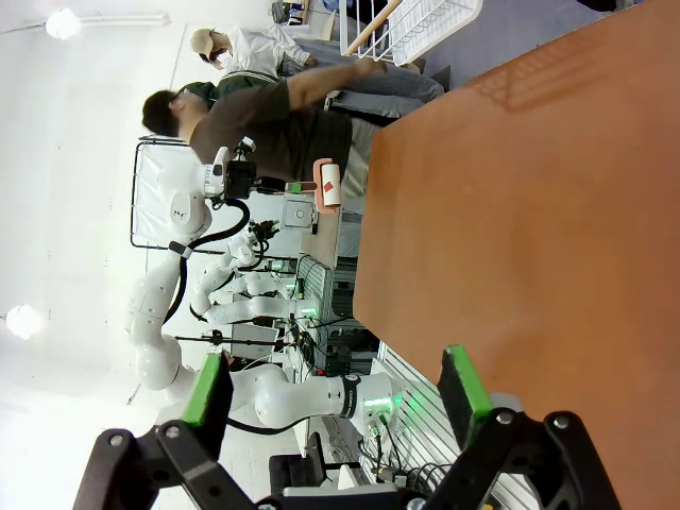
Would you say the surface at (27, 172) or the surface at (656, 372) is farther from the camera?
The surface at (27, 172).
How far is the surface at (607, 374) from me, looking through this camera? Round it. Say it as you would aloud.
One foot.
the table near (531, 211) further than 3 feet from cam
No.
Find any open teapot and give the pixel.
No open teapot visible.
